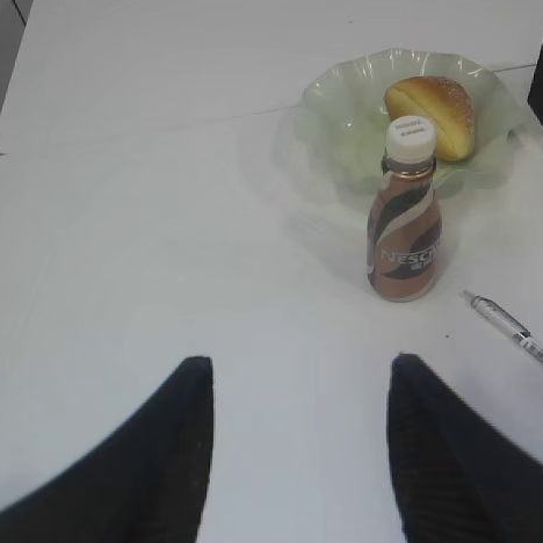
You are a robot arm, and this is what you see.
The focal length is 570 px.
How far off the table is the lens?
406 mm
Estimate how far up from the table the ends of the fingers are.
293 mm
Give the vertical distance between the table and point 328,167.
18 mm
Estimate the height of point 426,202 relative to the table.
108 mm
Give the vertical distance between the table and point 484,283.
0 mm
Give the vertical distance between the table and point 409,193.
120 mm
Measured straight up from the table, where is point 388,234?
83 mm
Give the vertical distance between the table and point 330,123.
22 mm
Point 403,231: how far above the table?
88 mm
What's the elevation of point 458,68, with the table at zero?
44 mm
